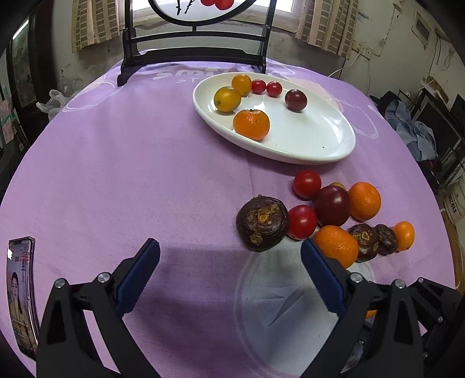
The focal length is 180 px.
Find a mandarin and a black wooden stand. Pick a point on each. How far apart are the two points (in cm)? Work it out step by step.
Mandarin: at (251, 124), depth ≈ 19.0 cm
Black wooden stand: at (197, 55), depth ≈ 34.4 cm
Gap in the image plane ≈ 28.3 cm
Depth gap = 34.4 - 19.0 = 15.4 cm
Straight-line distance = √(gap in the image plane² + depth gap²) = √(28.3² + 15.4²) = 32.2 cm
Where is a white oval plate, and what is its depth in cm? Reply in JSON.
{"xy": [319, 145], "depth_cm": 22.8}
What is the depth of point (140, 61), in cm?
33.3
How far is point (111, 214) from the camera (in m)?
0.144
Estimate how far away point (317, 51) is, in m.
0.732
